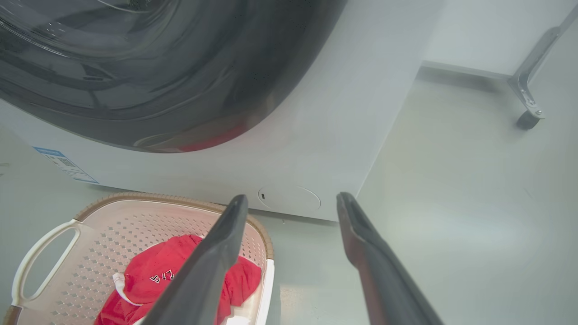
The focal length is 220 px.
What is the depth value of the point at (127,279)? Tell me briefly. Looks like 351 millimetres.
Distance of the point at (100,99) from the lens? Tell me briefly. Estimated at 243 millimetres.
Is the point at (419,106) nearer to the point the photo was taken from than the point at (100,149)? no
